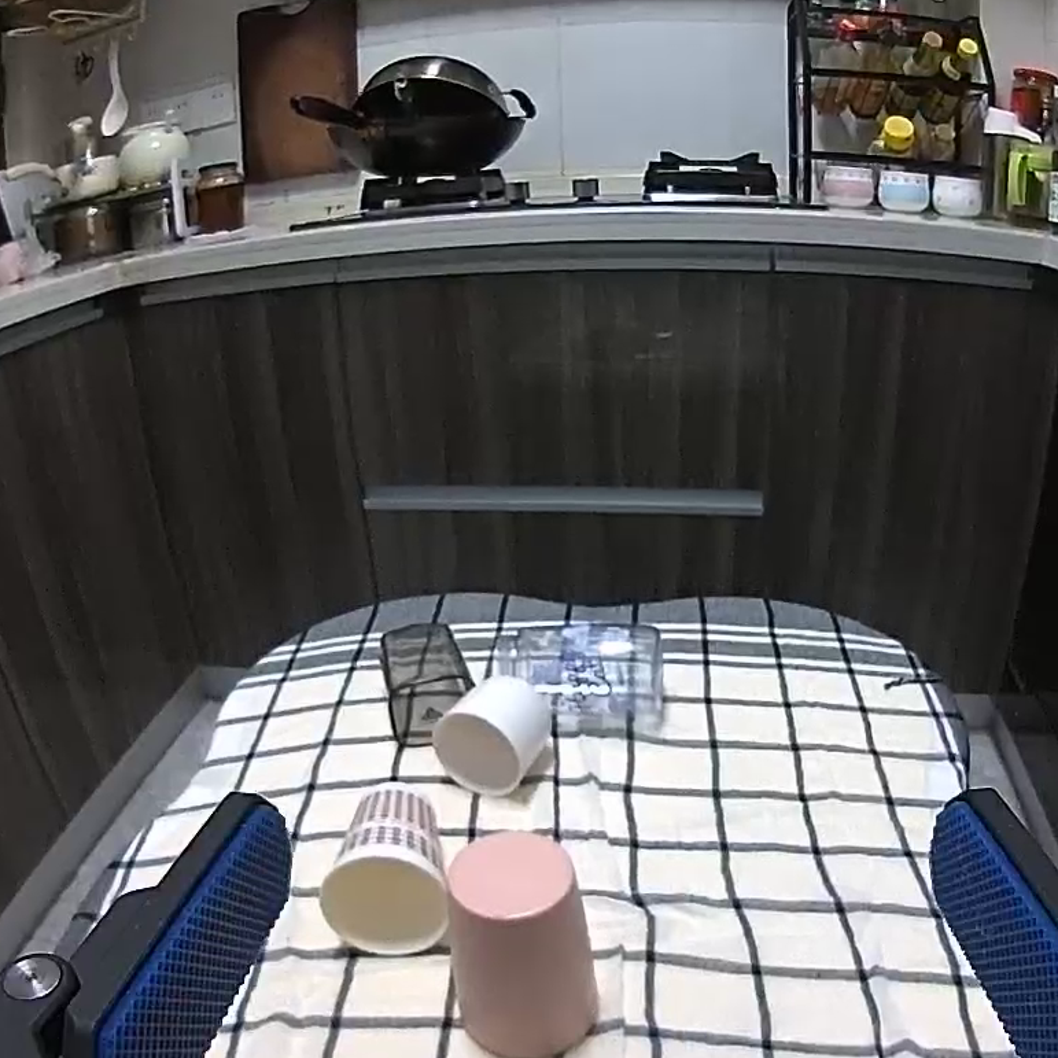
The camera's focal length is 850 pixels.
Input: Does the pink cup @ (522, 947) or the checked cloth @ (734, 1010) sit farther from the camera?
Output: the checked cloth
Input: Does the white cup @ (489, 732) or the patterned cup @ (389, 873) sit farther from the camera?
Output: the white cup
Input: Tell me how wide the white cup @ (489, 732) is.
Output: 8.8 centimeters
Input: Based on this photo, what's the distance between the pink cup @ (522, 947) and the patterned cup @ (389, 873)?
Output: 10.9 centimeters
